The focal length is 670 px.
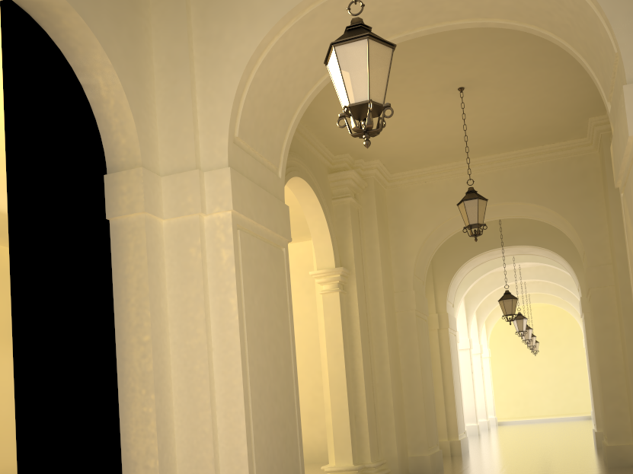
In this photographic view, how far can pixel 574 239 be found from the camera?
1435 cm

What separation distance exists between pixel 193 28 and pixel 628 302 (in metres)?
9.04

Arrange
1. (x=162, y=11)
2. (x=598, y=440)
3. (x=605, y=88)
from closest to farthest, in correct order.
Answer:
(x=605, y=88)
(x=162, y=11)
(x=598, y=440)

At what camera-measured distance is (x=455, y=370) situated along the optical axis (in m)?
18.8

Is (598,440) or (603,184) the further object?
(598,440)

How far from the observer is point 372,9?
726 centimetres

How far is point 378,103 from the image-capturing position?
14.9ft

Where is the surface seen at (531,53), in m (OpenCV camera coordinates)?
(3.20, -2.69, 10.39)

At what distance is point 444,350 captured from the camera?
60.3ft

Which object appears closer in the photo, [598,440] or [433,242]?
[433,242]

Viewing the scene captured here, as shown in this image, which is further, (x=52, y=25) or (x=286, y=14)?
(x=286, y=14)

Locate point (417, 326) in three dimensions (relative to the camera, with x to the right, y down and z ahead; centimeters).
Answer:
(222, 193, 1444)

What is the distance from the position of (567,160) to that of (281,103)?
837 centimetres

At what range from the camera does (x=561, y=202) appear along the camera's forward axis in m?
13.8

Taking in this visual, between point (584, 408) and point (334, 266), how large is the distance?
97.0ft

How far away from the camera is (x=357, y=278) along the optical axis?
13.3m

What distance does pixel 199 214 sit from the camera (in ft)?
21.7

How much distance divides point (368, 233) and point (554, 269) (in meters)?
15.1

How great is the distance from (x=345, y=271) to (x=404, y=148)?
277 cm

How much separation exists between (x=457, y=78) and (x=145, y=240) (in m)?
6.47

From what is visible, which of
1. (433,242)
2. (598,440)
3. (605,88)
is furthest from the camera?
(598,440)

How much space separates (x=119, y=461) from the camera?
19.7 ft

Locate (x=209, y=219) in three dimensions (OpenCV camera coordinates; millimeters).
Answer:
(-1040, -160, 6684)
